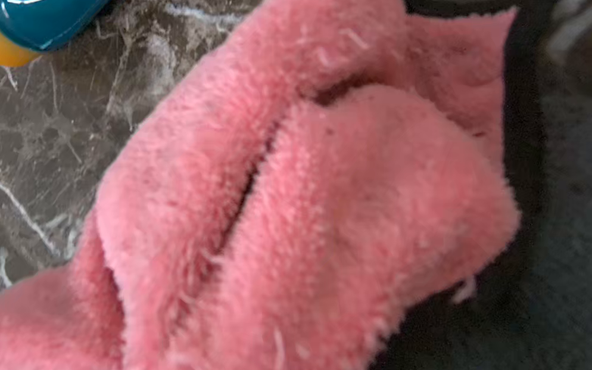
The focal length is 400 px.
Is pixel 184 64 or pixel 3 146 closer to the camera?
pixel 184 64

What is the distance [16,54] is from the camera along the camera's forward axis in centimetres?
19.0

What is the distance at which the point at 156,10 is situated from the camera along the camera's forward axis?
0.189 meters

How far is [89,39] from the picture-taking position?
208 mm

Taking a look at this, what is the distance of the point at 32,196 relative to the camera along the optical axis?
223 millimetres

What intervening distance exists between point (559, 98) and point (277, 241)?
0.098m

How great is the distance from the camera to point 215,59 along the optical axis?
87 mm

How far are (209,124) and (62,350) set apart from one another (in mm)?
56

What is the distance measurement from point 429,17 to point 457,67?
0.092 ft

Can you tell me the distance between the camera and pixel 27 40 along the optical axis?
0.182 metres

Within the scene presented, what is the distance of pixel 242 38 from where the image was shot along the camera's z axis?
3.44 inches

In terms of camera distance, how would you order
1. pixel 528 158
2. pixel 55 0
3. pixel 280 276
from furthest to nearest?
pixel 55 0 → pixel 528 158 → pixel 280 276

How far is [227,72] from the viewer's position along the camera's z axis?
8.3cm

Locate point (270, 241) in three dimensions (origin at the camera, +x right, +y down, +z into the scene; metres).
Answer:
(-0.005, 0.009, 0.073)

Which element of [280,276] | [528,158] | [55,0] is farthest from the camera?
[55,0]

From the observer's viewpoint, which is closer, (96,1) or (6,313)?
(6,313)

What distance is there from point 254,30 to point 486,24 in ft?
0.256

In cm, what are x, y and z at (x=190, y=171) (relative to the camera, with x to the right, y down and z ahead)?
(-2.1, -0.2, 7.7)

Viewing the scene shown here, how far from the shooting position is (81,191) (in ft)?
0.672

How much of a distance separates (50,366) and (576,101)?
14.7 cm

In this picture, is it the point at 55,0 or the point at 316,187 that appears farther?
the point at 55,0

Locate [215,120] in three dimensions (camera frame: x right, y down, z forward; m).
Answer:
(-0.017, -0.012, 0.080)
